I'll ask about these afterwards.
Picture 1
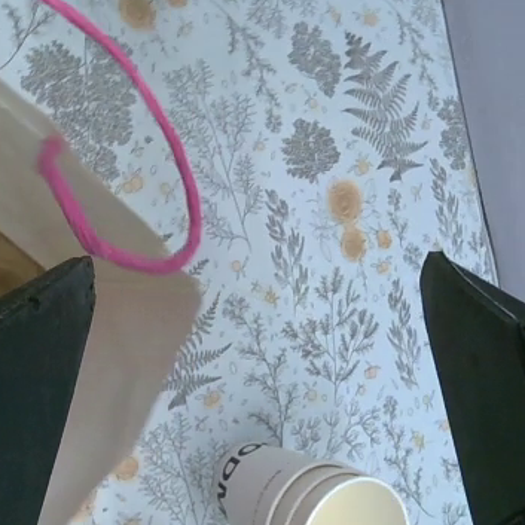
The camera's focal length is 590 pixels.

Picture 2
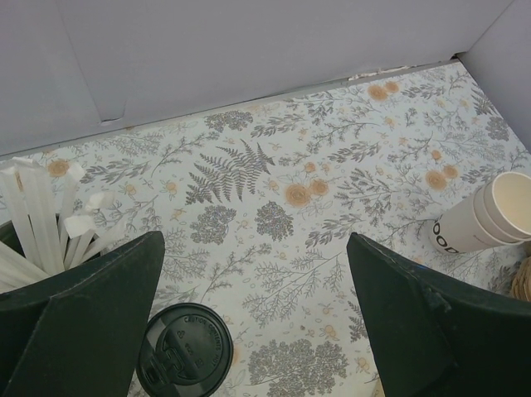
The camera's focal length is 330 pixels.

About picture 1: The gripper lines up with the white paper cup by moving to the right.
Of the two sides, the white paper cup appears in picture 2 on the right.
